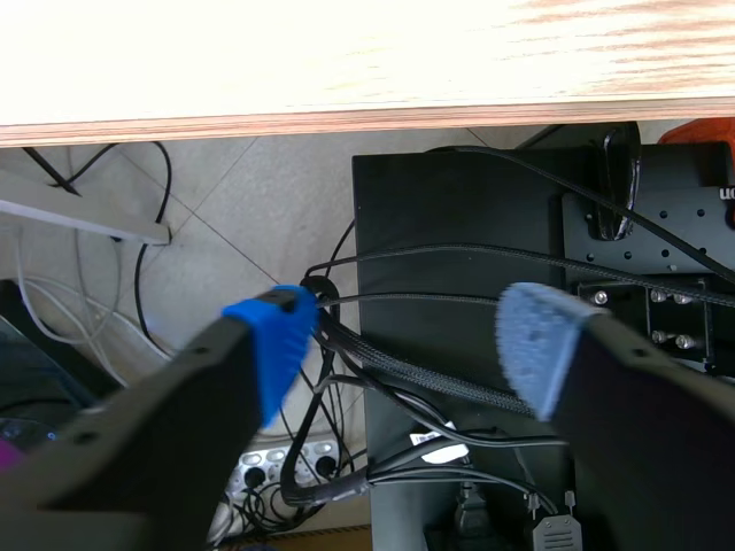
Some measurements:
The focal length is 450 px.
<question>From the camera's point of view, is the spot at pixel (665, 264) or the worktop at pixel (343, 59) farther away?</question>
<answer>The spot at pixel (665, 264)</answer>
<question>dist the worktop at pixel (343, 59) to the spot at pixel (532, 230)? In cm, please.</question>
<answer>About 27.2 cm</answer>
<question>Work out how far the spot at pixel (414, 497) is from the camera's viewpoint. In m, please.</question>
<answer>About 0.356 m</answer>
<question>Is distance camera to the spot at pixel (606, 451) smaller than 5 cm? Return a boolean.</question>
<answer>False</answer>
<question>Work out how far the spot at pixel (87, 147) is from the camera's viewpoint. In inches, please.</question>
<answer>About 33.5 in</answer>
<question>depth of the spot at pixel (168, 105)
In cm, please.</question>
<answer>About 11.2 cm</answer>
